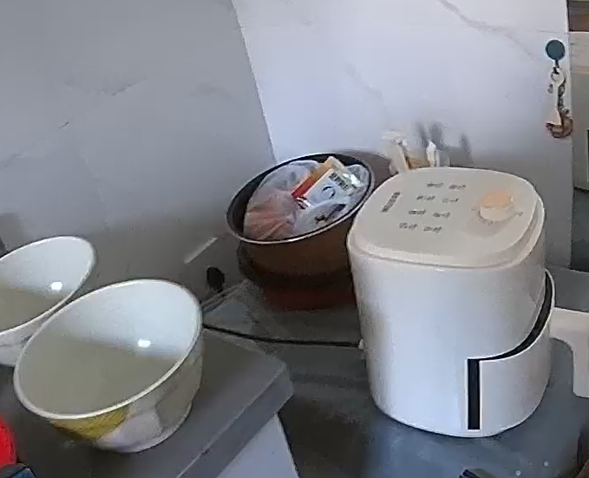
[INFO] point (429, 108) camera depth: 37.4 inches
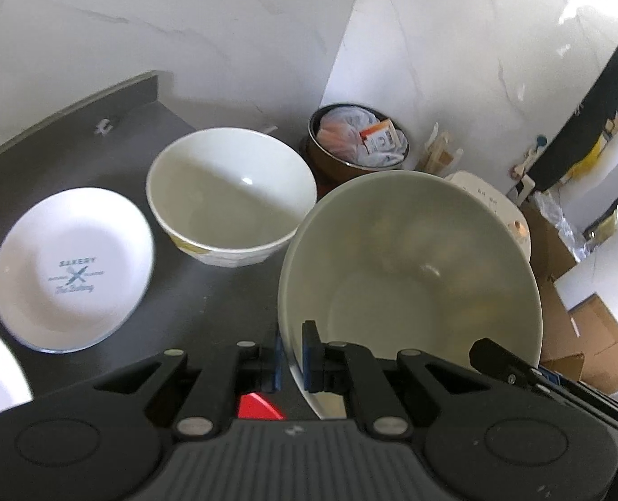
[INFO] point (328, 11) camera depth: 24.0 inches
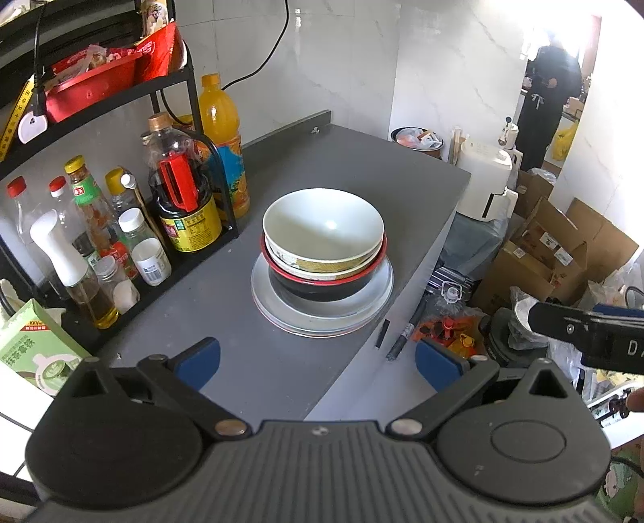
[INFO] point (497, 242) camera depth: 37.1 inches
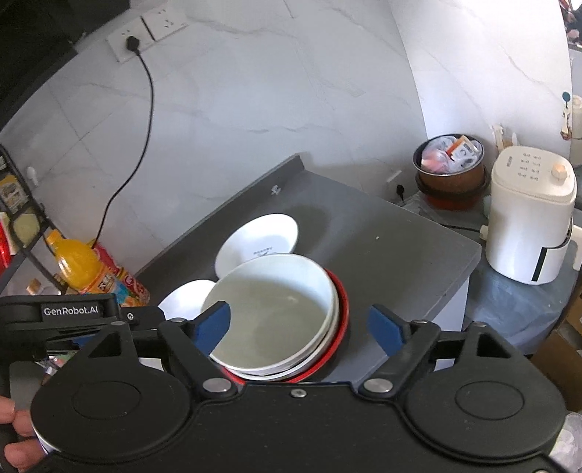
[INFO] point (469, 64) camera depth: 22.0 inches
